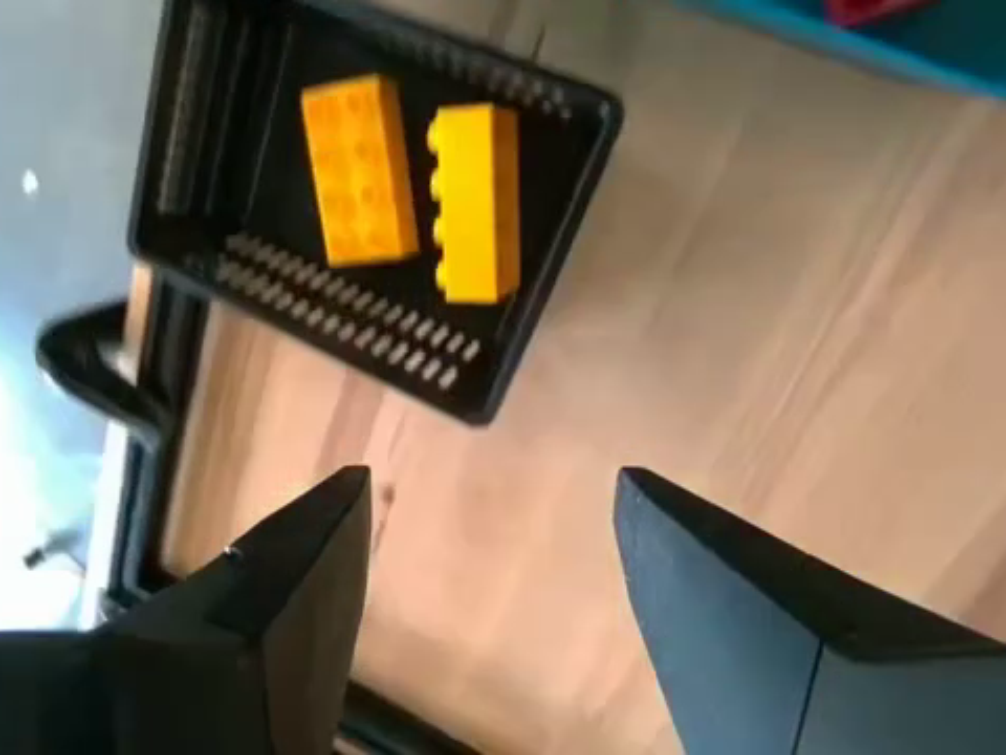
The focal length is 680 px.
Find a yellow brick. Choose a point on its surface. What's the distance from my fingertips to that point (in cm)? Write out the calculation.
Where the fingertips would meet: at (505, 503), depth ≈ 11.0 cm
Yellow brick: at (351, 108), depth ≈ 24.2 cm
Ahead = object depth - fingertip depth = 24.2 - 11.0 = 13.2 cm
Right of the fingertips ≈ -4.3 cm
Down from the fingertips ≈ -11.8 cm
Distance = sqrt(ahead^2 + right^2 + down^2) = sqrt(13.2^2 + (-4.3)^2 + (-11.8)^2) = 18.2 cm
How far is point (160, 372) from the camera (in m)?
0.322
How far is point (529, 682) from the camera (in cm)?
32.2
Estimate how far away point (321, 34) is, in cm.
25.9
